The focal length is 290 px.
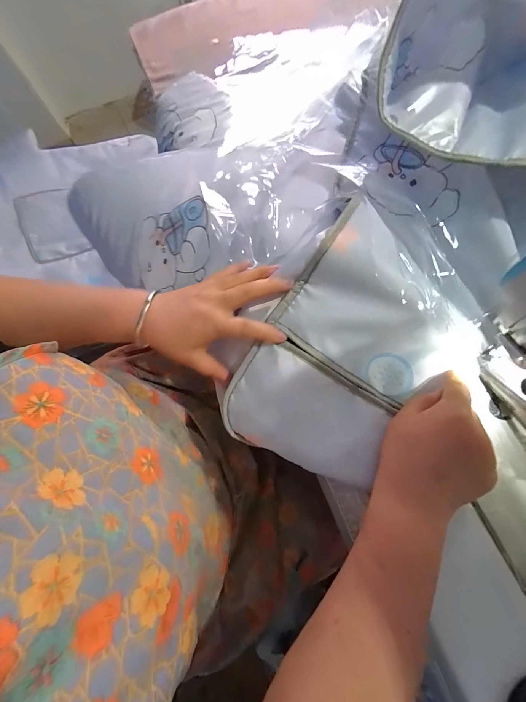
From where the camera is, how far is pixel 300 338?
304 millimetres

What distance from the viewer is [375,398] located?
0.944ft

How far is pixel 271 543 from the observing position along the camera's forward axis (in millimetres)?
401

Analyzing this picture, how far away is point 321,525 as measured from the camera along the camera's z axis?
0.41 meters

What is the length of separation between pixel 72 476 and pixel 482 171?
44.9cm

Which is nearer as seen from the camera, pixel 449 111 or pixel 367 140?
pixel 449 111

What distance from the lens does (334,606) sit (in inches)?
8.94

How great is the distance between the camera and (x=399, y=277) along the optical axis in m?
0.28

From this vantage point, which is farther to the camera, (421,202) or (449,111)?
(421,202)

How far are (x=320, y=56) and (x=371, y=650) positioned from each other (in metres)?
0.74

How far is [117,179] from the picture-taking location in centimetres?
45.8

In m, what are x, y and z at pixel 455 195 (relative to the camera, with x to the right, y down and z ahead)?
(0.209, -0.170, 0.312)

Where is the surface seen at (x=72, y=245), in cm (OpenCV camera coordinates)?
(-54.3, -30.4, 84.3)

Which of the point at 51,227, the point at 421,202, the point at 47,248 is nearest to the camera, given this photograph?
the point at 421,202

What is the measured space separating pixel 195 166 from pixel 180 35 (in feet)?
1.38

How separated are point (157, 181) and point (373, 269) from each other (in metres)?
0.34

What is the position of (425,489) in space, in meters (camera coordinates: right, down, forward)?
(0.123, 0.104, 0.223)

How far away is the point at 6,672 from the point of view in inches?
5.27

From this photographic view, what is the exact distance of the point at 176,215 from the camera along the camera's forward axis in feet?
1.29

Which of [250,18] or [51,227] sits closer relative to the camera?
[250,18]

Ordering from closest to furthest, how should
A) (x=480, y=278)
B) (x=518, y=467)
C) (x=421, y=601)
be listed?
(x=421, y=601) → (x=518, y=467) → (x=480, y=278)

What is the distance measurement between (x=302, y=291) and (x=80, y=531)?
10.22 inches

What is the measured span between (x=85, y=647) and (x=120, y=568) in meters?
0.03
